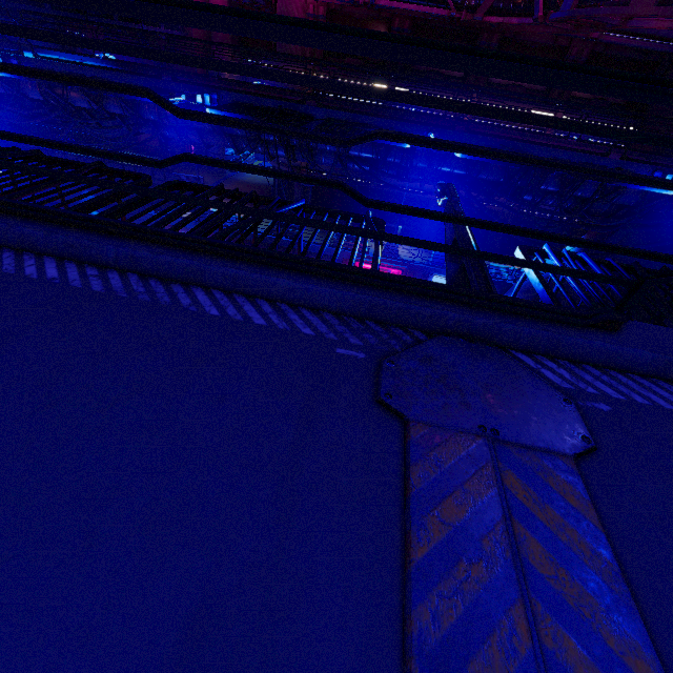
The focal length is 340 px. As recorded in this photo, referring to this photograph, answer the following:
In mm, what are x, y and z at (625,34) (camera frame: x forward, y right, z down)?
(17844, 15307, -16031)

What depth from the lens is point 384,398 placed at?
1.68 m

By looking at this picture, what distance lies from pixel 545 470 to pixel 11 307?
2874 mm

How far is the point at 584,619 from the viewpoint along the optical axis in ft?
3.53

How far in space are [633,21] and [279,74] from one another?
732 inches

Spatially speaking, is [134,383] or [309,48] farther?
[309,48]

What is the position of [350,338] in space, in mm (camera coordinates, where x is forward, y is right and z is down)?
(2064, 87, 10)

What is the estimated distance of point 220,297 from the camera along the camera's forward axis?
87.4 inches

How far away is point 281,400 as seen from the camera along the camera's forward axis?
1.63 m

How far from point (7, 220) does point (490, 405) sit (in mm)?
3353

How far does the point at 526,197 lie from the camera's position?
47.0ft

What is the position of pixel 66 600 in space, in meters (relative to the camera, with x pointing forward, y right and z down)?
(0.97, -0.78, 0.76)

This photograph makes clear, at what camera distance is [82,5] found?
5.26ft

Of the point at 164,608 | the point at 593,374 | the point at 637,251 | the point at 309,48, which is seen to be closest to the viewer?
the point at 164,608

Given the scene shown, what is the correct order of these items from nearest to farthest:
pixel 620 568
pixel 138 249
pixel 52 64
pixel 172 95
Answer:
pixel 620 568 < pixel 138 249 < pixel 172 95 < pixel 52 64

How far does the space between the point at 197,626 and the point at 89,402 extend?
3.34 ft

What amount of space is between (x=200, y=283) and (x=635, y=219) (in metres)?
16.7

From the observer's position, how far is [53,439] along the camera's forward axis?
1337 millimetres

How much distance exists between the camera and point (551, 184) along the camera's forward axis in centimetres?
1286

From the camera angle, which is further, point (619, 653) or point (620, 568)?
point (620, 568)

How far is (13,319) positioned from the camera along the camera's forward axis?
1818mm

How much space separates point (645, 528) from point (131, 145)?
19940 mm

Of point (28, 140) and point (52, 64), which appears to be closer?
point (28, 140)
